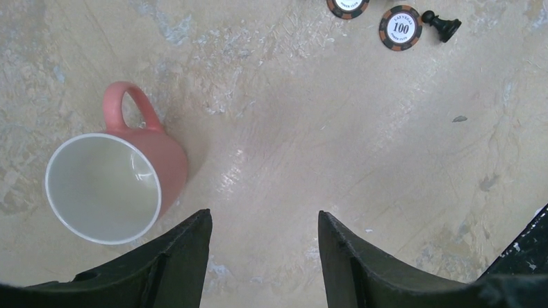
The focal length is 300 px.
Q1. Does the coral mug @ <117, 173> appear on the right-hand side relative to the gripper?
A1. no

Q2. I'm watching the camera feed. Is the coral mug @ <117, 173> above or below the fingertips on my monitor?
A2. above

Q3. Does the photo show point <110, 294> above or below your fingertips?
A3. below

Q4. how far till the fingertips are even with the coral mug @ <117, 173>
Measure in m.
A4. 0.112 meters

